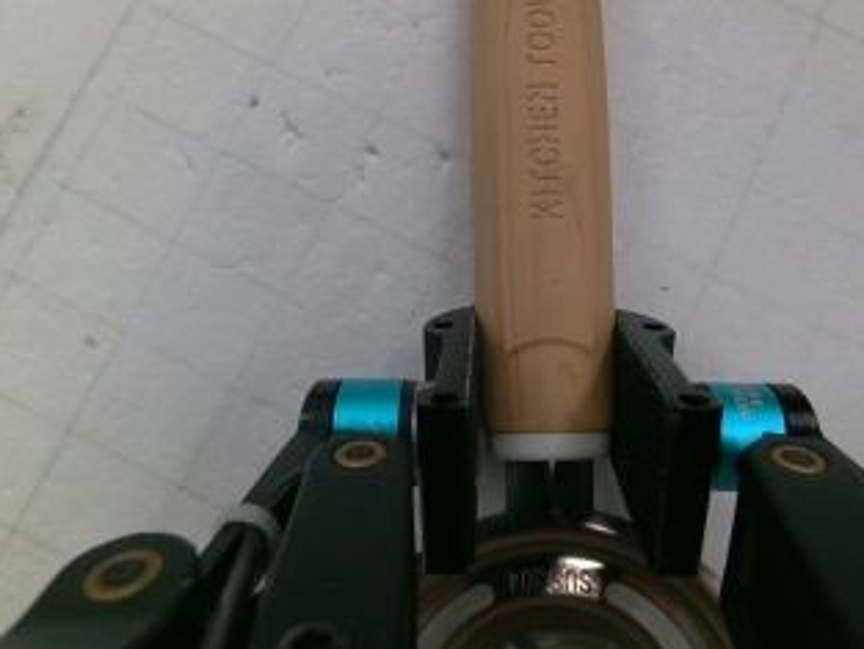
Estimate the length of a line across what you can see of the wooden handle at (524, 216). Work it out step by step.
Real size ≈ 2.0 cm
Opposite edges: (476, 218), (609, 214)
Size in pixels = √((609 - 476)² + (218 - 214)²) = 133 px
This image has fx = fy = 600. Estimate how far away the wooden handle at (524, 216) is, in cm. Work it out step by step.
Distance from the camera = focal length · real size / size in pixels = 600 · 2.0 / 133 = 9.0 cm
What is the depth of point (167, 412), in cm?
11.0
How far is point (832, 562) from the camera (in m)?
0.05
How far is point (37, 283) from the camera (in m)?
0.11
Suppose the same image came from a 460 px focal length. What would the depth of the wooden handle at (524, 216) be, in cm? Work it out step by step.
Distance from the camera = focal length · real size / size in pixels = 460 · 2.0 / 133 = 6.9 cm
